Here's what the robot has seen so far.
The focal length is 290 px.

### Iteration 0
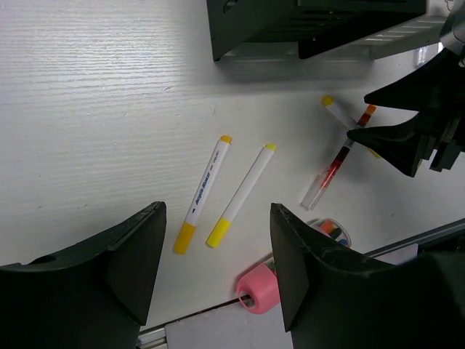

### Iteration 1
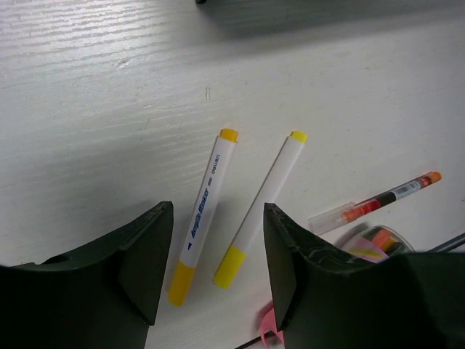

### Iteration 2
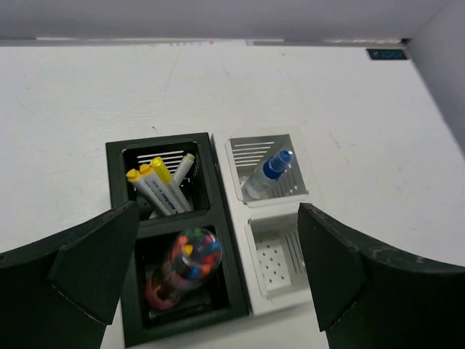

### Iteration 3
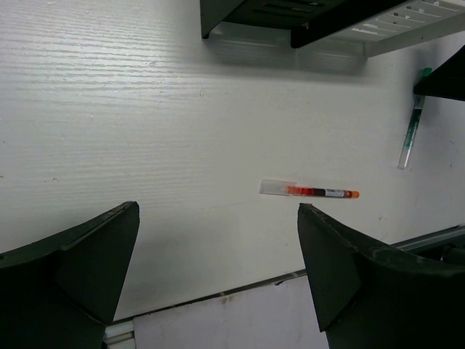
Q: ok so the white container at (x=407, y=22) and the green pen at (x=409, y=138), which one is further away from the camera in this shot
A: the green pen
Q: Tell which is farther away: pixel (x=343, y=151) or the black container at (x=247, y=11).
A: pixel (x=343, y=151)
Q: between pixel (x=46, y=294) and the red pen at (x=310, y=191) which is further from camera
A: the red pen at (x=310, y=191)
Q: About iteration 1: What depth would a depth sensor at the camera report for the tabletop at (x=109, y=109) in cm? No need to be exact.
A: approximately 15 centimetres
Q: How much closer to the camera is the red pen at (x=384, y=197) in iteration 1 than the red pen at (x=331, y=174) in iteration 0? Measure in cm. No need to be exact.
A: 9 centimetres
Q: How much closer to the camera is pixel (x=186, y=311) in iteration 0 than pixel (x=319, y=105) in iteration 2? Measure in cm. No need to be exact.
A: 24 centimetres
